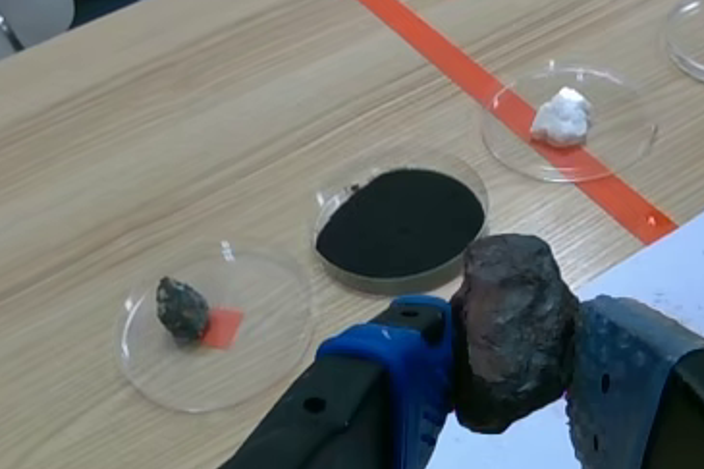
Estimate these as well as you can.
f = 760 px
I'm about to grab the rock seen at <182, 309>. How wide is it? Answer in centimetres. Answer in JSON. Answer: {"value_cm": 2.8}
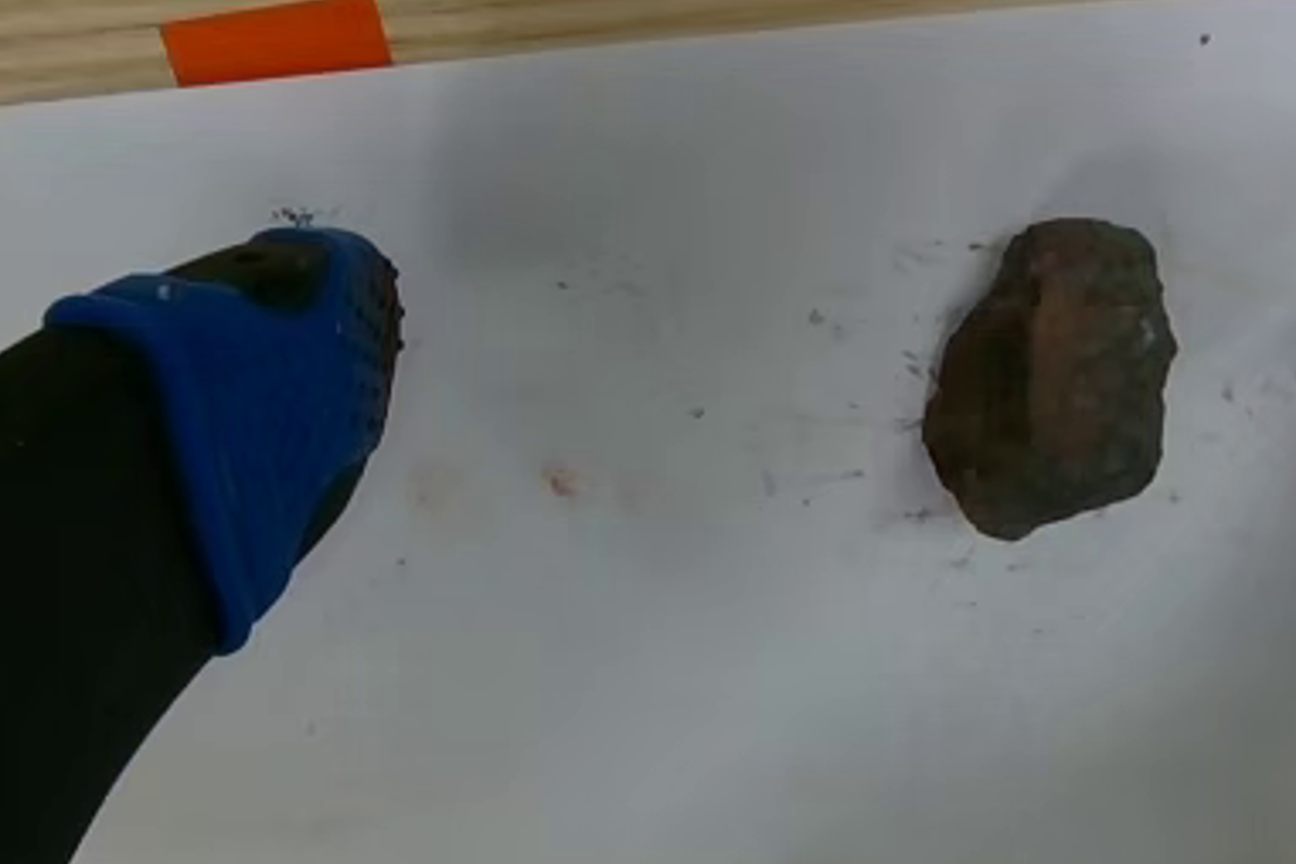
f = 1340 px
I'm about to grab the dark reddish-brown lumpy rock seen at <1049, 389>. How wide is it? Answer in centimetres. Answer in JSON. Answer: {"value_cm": 2.0}
